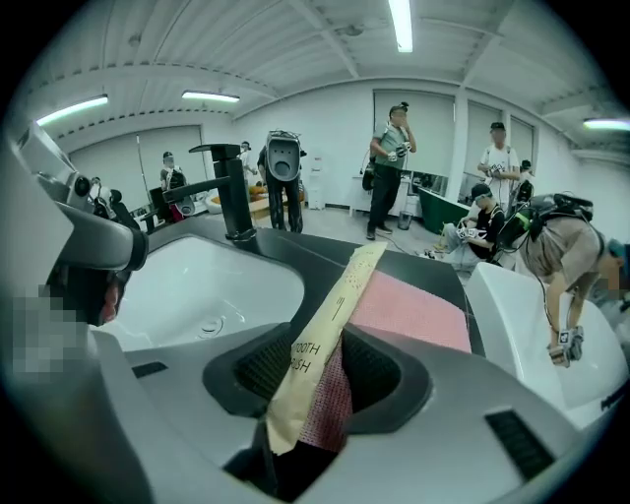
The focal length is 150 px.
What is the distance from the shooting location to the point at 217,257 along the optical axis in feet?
0.934

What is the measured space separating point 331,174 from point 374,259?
352.2cm

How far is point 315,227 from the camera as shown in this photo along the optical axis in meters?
2.409

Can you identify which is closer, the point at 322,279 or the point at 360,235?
the point at 322,279

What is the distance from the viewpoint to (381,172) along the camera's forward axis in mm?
1666

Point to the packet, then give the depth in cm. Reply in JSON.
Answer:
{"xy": [335, 316], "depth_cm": 11.2}

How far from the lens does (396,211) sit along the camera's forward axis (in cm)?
249.5

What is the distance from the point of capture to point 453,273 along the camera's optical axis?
17.6cm

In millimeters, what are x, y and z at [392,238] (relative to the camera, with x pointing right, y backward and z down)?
(1115, -2030, -202)

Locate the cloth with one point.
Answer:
(413,314)

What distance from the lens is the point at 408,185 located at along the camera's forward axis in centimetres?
219.3

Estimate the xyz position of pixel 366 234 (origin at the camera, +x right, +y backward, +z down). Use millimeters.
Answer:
(755, -2132, -263)

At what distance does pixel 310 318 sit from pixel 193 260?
343mm

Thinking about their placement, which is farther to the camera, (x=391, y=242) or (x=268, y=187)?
(x=391, y=242)

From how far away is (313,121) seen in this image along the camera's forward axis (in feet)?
8.958

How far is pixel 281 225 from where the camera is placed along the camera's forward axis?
1821 millimetres

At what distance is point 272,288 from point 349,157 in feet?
11.378

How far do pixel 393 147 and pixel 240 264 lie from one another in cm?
210.7

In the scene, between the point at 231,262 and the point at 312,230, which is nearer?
the point at 231,262
